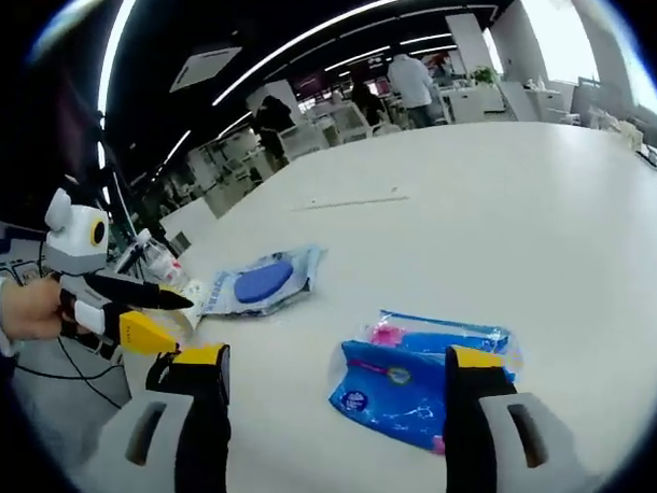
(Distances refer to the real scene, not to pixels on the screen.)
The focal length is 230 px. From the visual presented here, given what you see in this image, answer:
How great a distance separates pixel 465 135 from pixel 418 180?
1.186 feet

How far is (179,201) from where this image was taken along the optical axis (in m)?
4.431

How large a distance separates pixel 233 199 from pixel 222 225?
177.39 inches

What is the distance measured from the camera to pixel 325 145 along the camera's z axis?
2.894 meters

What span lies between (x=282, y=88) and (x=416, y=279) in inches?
236.95

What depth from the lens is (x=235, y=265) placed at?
44.4 cm

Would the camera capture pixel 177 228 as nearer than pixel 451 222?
No

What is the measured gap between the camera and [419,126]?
2297 millimetres

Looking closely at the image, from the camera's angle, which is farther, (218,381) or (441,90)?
(441,90)

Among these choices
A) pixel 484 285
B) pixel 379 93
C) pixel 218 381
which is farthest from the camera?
pixel 379 93

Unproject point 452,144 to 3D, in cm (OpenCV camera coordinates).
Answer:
(34.5, -28.6, 52.0)

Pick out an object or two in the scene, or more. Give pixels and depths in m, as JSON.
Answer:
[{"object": "large packet", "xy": [262, 283], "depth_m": 0.329}, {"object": "small packet", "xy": [400, 380], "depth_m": 0.146}]

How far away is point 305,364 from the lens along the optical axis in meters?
0.205

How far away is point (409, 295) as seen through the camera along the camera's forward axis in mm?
223

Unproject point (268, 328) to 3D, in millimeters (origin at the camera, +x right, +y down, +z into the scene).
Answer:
(-75, 103, 265)

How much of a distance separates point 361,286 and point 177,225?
2.177 meters

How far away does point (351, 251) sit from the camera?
12.74 inches

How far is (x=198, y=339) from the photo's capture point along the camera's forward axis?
29.8cm
